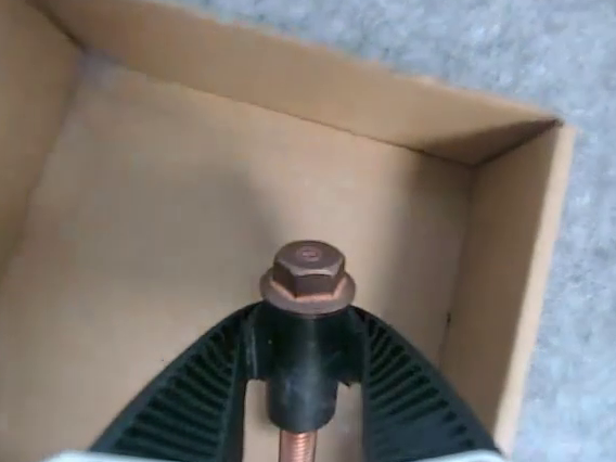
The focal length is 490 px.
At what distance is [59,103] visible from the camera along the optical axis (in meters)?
0.174

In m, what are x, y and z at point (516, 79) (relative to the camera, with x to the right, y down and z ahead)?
(0.078, -0.057, 0.180)

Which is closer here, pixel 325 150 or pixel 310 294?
pixel 310 294

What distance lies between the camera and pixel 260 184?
0.174 m

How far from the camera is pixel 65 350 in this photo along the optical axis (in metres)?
0.168

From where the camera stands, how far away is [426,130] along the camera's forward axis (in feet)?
0.511

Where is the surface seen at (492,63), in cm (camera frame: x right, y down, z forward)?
(7.0, -6.3, 18.1)

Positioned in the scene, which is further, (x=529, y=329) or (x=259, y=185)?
(x=259, y=185)

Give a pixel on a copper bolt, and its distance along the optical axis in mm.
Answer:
(309, 276), 103 mm

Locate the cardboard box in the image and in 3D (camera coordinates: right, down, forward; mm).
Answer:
(243, 69), at (-20, -50, 152)

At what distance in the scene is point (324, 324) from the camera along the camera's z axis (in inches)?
4.24

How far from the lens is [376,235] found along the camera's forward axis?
6.77 inches

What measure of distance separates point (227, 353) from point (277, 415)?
25 millimetres

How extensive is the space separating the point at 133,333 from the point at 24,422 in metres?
0.045

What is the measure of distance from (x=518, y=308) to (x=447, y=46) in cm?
10.5

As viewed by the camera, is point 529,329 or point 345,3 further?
point 345,3

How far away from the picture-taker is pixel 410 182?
0.570 ft

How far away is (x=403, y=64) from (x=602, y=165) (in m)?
0.083

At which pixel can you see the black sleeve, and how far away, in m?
[303, 381], 0.112 m

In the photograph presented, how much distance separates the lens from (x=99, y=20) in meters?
0.150
